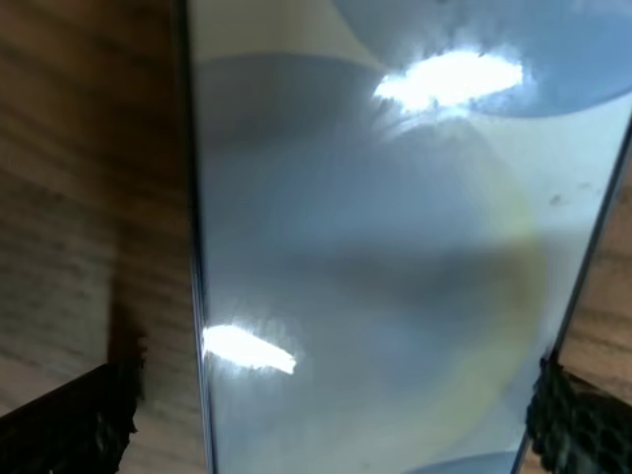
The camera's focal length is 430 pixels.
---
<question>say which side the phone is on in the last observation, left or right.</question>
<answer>Right.</answer>
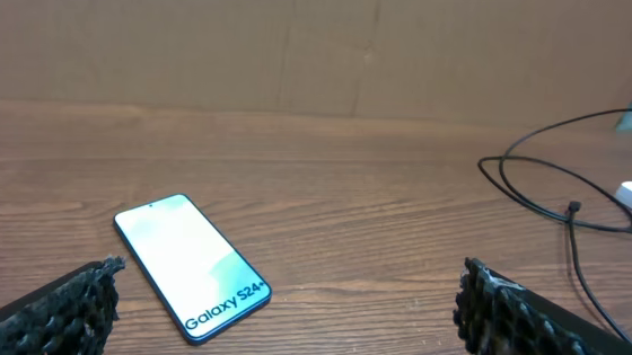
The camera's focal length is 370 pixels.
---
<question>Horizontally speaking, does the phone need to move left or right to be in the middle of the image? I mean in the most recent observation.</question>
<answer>Right.</answer>
